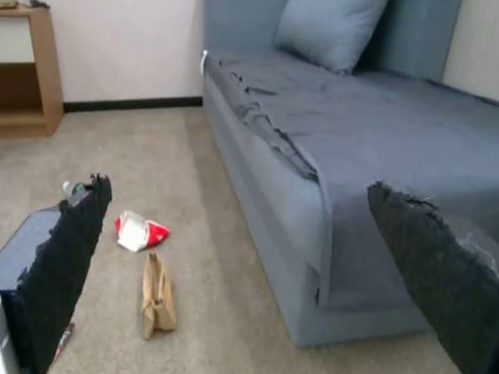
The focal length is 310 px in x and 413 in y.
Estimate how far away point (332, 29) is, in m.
1.206
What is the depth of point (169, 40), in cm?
181.8
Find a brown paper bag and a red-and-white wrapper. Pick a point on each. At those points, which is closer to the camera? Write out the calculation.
Brown paper bag: pixel (157, 296), depth ≈ 74.0 cm
Red-and-white wrapper: pixel (139, 232), depth ≈ 92.9 cm
Comparison: 74.0 < 92.9
Answer: brown paper bag
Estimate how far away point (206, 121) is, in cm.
175.5
